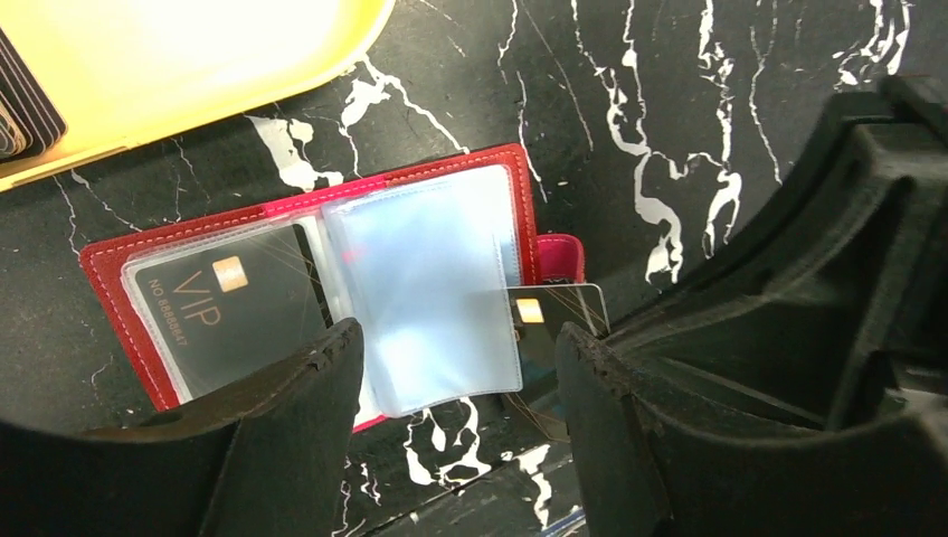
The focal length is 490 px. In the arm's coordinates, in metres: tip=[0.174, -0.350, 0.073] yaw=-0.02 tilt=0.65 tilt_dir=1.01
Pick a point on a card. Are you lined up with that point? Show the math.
Card: at (228, 291)
Going straight down, the gripper lands at: (416, 282)
Offset right in the picture ≈ -0.068 m
Offset up in the picture ≈ 0.003 m
Picture right, in the arm's axes = (cos(yaw), sin(yaw)) = (cos(-0.02), sin(-0.02)) = (1.000, -0.020)
Picture up, in the arm's axes = (-sin(yaw), cos(yaw)) = (0.020, 1.000)
Move = offset right × picture right + offset up × picture up = -0.068 × (1.000, -0.020) + 0.003 × (0.020, 1.000) = (-0.068, 0.004) m
New position = tip + move = (0.174, -0.350) + (-0.068, 0.004) = (0.106, -0.346) m
Distance to move = √((-0.068)² + 0.004²) = 0.068 m
Lined up (within 0.02 m)? 0.068 ≥ 0.02, so no
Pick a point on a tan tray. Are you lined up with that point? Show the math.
Tan tray: at (149, 67)
Going straight down, the gripper lands at: (416, 282)
Offset right in the picture ≈ -0.080 m
Offset up in the picture ≈ 0.077 m
Picture right, in the arm's axes = (cos(yaw), sin(yaw)) = (cos(-0.02), sin(-0.02)) = (1.000, -0.020)
Picture up, in the arm's axes = (-sin(yaw), cos(yaw)) = (0.020, 1.000)
Move = offset right × picture right + offset up × picture up = -0.080 × (1.000, -0.020) + 0.077 × (0.020, 1.000) = (-0.078, 0.079) m
New position = tip + move = (0.174, -0.350) + (-0.078, 0.079) = (0.096, -0.271) m
Distance to move = √((-0.078)² + 0.079²) = 0.111 m
Lined up (within 0.02 m)? 0.111 ≥ 0.02, so no
